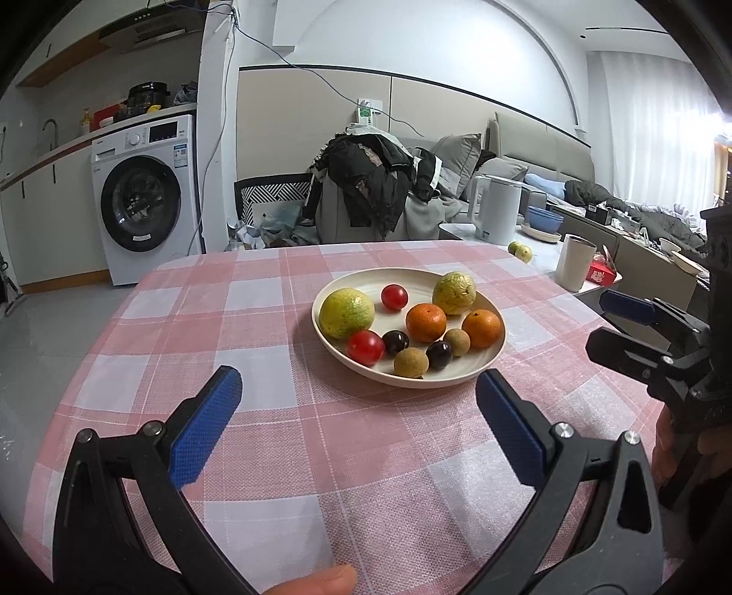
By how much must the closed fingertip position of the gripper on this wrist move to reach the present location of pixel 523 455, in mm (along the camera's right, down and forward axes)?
(51, 18, -65)

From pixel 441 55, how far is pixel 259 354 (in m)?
2.404

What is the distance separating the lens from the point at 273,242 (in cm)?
149.9

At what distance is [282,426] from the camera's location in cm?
18.1

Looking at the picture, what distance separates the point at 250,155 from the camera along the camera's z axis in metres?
1.604

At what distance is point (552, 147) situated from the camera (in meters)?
2.057

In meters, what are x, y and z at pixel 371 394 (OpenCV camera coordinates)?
(0.010, 0.087, 0.214)

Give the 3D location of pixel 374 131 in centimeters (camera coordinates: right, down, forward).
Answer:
(7.5, -76.2, 123.4)

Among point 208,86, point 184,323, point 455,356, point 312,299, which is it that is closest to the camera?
point 455,356

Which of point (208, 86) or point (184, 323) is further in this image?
point (208, 86)

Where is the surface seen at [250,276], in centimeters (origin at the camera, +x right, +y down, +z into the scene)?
(-15.8, -1.5, 39.1)

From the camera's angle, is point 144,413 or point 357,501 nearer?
point 357,501

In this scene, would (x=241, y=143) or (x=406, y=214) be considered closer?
(x=406, y=214)

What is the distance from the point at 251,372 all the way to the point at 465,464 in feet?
0.616

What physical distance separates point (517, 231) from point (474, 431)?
1.146 meters

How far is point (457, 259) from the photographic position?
0.480 meters

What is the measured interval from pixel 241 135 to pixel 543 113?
109.86 inches

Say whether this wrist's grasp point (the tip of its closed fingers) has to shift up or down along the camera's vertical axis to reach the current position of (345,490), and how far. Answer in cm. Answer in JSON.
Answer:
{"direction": "down", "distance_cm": 9.1}

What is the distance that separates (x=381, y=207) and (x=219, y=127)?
0.861 metres

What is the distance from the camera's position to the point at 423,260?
1.524ft

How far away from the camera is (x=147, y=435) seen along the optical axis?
56 mm

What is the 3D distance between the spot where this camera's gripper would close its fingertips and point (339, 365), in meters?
0.120

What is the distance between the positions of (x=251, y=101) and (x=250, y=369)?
1843 mm

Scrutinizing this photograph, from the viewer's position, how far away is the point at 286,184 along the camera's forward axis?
1.739 metres

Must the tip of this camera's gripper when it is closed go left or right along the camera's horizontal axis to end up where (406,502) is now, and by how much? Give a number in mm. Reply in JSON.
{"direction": "right", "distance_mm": 29}

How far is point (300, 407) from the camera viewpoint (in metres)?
0.199

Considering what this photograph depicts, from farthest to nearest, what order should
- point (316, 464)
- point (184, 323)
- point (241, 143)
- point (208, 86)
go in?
point (241, 143), point (208, 86), point (184, 323), point (316, 464)
